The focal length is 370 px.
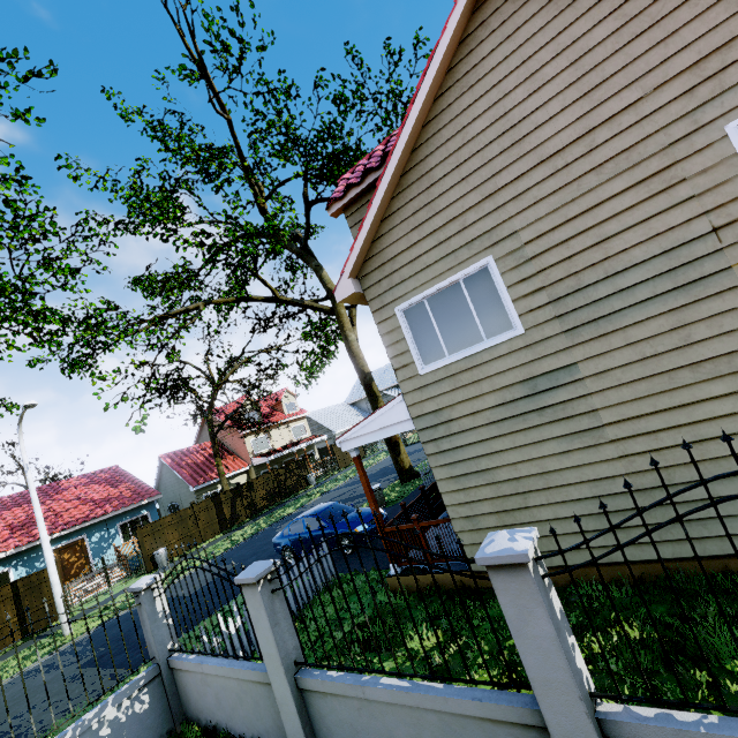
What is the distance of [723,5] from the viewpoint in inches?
173

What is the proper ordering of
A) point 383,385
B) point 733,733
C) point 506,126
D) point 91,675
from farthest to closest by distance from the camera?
point 383,385
point 91,675
point 506,126
point 733,733

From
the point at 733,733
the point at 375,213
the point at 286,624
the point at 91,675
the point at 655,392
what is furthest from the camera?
the point at 91,675

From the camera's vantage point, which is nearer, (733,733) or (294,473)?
(733,733)

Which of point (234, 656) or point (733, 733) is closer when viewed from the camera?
point (733, 733)

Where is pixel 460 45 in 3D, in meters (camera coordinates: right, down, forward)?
(1.51, -5.31, 6.06)

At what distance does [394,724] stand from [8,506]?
29595 mm

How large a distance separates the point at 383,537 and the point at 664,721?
7.69 ft

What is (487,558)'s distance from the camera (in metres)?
2.93

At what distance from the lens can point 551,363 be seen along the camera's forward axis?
577cm

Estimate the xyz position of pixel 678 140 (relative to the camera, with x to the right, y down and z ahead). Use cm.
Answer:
(398, -294, 475)

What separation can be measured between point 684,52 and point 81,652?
2031 cm

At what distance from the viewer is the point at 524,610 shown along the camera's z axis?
285 cm

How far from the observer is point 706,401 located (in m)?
4.84

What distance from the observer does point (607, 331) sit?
5340 mm

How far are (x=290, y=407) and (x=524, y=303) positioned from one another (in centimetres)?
3408

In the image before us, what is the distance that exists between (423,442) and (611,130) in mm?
5607

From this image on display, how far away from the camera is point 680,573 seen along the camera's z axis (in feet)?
16.7

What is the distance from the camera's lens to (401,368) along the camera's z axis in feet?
23.7

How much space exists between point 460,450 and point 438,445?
421 mm

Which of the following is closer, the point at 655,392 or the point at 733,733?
the point at 733,733

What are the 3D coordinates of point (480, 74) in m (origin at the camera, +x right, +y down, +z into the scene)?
(1.79, -4.73, 5.93)

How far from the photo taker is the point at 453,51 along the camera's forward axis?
6086 mm
